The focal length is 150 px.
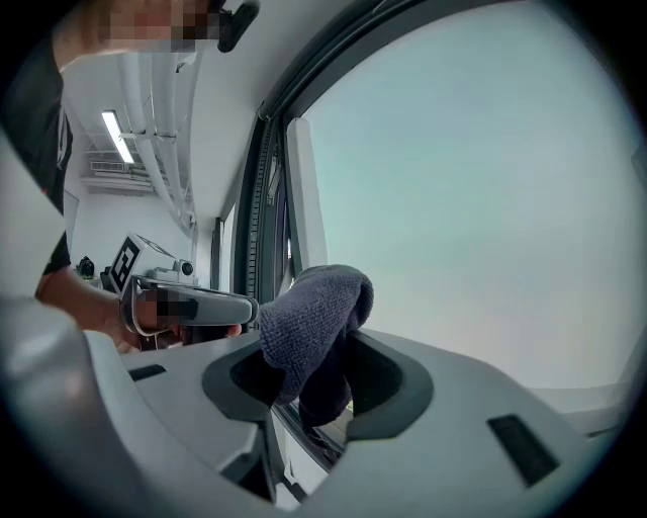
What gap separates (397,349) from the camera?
0.220 ft

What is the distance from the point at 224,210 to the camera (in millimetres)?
1412

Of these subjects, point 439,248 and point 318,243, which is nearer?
point 439,248

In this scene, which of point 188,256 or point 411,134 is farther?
point 188,256

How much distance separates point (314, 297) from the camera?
74 millimetres

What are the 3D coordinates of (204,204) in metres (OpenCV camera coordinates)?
(-1.156, -0.485, 1.243)

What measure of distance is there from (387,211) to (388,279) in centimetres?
12.3

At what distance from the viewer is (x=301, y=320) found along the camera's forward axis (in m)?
0.065

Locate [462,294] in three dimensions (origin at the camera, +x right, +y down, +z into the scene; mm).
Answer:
(204, 59, 174)

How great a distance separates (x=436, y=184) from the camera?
0.615 ft

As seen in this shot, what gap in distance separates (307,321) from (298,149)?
498 millimetres

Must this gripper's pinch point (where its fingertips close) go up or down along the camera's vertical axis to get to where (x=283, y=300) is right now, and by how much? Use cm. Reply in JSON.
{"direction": "up", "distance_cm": 3.0}

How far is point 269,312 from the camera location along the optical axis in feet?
0.214

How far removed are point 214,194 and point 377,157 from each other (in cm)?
134.2

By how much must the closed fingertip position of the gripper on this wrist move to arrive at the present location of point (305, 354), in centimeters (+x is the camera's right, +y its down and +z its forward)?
(-0.1, -0.7, -4.3)

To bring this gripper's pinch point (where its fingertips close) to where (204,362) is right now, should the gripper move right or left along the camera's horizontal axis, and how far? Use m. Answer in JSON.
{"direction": "left", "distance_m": 0.045}

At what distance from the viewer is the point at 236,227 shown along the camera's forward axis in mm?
352

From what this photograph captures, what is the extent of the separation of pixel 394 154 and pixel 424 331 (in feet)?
1.021

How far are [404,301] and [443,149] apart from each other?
257 millimetres

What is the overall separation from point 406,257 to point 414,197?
9.9 centimetres

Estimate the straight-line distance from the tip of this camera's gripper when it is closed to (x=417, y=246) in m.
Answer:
0.207

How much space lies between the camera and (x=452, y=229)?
0.180 meters

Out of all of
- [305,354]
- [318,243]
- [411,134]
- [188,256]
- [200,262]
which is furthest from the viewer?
[188,256]

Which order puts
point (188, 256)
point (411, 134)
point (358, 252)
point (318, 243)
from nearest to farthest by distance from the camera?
point (411, 134) < point (358, 252) < point (318, 243) < point (188, 256)

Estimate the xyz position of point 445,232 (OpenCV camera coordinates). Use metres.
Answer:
(0.179, -0.032, 0.188)

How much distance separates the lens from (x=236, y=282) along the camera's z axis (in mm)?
340

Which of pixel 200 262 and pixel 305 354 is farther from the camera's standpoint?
pixel 200 262
